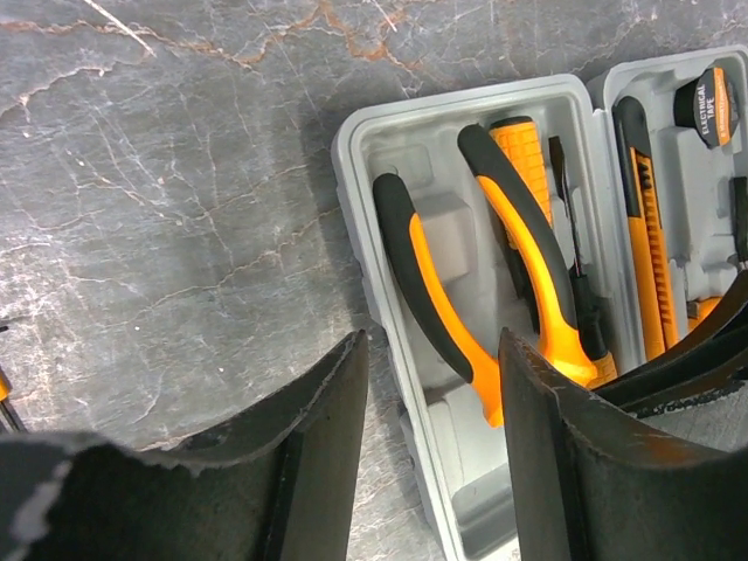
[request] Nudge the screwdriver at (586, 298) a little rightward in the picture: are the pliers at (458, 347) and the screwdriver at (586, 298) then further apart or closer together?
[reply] further apart
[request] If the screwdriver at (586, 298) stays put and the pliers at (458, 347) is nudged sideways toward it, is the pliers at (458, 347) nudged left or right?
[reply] right
